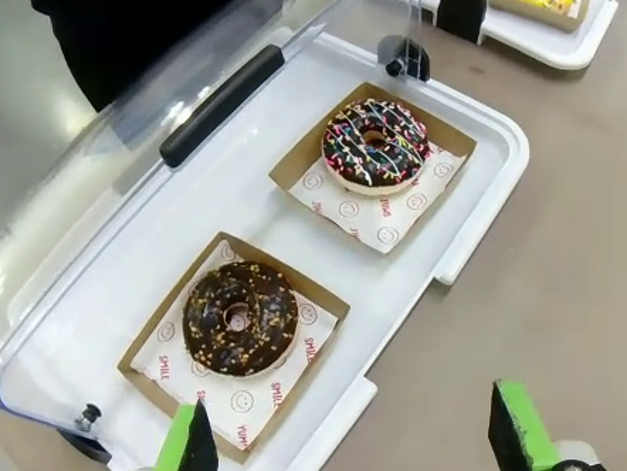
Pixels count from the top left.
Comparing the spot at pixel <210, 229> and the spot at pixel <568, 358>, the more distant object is the spot at pixel <210, 229>.
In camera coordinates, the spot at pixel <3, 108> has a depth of 74 in.
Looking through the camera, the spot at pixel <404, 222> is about 17 in away.
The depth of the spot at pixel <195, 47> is 13 in.
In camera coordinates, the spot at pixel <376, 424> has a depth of 15 in.
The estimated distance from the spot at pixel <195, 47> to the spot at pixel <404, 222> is 9 in.
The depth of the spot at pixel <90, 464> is 15 in.
